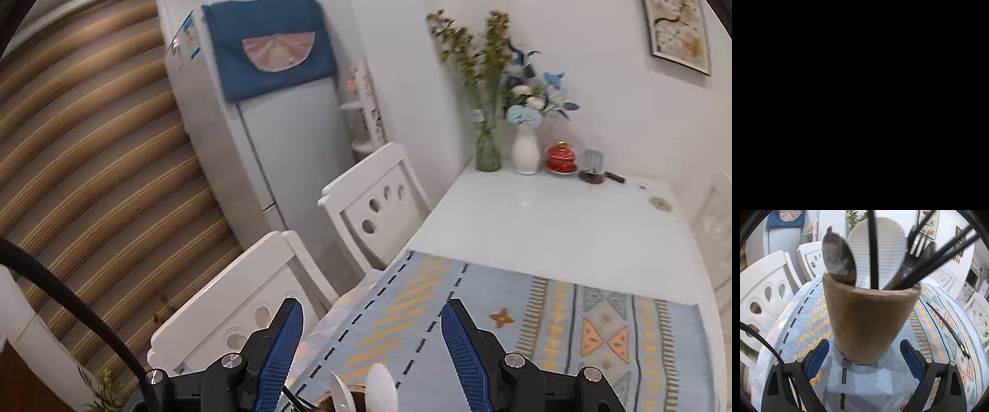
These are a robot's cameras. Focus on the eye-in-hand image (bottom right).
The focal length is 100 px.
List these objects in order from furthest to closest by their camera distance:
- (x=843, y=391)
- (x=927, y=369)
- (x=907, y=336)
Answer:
(x=907, y=336) → (x=843, y=391) → (x=927, y=369)

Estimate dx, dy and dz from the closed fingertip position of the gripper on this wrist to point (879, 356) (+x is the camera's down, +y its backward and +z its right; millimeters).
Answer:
(32, -10, 26)

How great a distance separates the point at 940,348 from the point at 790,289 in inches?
22.19

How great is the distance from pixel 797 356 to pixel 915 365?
0.192 m

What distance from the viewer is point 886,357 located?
16.3 cm

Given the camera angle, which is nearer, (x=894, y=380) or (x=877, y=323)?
(x=877, y=323)

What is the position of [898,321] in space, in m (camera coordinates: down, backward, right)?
(0.007, -0.085, 0.032)

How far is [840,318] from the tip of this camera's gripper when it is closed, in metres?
0.056

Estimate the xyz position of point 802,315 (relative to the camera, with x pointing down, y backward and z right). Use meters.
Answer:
(0.005, -0.219, -0.159)

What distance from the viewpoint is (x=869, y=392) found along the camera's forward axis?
11.5cm

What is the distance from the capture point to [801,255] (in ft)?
1.259

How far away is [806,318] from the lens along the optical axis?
0.703ft

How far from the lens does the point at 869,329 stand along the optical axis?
85 millimetres

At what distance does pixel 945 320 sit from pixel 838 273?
0.358m

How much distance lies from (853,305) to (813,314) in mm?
201

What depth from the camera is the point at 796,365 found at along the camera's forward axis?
0.208 ft

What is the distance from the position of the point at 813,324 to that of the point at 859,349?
147 millimetres

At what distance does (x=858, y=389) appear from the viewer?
11.8 centimetres

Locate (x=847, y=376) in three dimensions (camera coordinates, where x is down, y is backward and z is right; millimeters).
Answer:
(104, -133, -26)

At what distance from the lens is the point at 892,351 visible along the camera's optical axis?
171mm

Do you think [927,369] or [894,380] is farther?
[894,380]

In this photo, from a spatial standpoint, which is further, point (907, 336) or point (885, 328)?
point (907, 336)

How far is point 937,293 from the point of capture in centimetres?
42.4

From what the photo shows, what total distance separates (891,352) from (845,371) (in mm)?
91

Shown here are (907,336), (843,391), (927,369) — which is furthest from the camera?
(907,336)

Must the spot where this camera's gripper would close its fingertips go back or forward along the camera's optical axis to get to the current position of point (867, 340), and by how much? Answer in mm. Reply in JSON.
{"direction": "back", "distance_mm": 34}

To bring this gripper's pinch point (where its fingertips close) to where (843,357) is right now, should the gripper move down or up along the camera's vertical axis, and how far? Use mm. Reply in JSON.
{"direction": "down", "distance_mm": 45}
